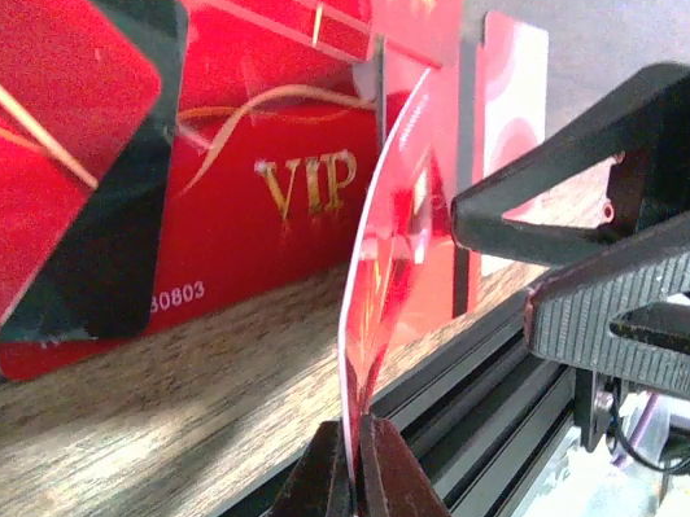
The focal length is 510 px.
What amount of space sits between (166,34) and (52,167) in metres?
0.028

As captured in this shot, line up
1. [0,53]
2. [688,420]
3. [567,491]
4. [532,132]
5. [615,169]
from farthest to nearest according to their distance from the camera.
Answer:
[688,420]
[567,491]
[532,132]
[615,169]
[0,53]

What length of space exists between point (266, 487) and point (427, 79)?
0.108 metres

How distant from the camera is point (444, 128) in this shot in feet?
0.478

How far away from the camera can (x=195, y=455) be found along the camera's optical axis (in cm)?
9.3

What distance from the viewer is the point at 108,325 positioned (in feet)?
0.252

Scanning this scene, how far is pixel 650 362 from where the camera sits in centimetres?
10.0

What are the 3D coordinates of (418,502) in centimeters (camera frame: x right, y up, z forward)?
(0.9, -3.0, 6.1)

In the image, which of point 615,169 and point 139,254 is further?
point 615,169

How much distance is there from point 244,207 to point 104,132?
0.092 ft

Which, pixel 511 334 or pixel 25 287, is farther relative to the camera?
pixel 511 334

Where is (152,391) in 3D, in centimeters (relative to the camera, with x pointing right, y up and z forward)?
(-3.2, -2.2, 8.5)

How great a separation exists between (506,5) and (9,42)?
0.153 m

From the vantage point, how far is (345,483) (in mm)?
71

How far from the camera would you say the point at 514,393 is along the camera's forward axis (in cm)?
21.3

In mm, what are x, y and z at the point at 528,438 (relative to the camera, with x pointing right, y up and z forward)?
(84, -83, 229)

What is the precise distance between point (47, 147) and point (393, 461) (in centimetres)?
6.4

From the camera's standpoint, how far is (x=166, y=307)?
84mm

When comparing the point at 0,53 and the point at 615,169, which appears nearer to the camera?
the point at 0,53

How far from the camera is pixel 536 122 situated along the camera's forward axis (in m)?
0.199

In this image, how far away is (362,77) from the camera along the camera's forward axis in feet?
0.378

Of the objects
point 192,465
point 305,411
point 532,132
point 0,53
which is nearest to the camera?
point 0,53

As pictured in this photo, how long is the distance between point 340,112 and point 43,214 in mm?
64
